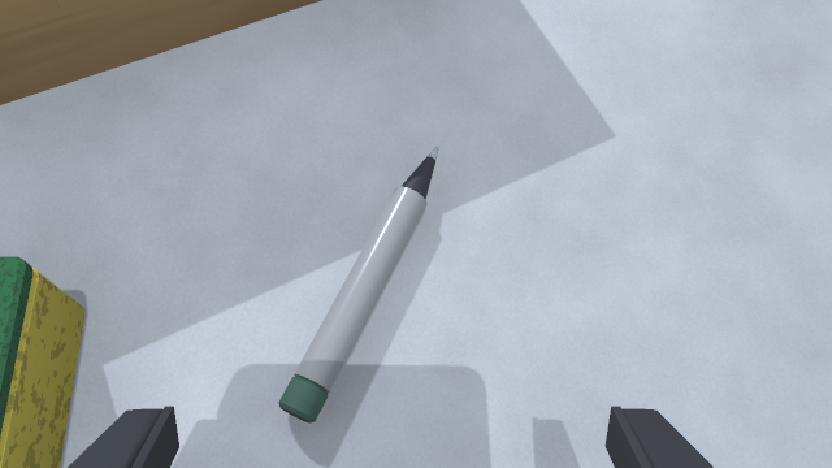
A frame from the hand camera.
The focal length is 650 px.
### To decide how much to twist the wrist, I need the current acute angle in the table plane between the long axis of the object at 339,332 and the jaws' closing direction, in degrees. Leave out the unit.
65

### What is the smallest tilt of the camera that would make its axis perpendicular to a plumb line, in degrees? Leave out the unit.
66

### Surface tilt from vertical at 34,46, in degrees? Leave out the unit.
0

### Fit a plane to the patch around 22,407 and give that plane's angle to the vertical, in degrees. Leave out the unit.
0

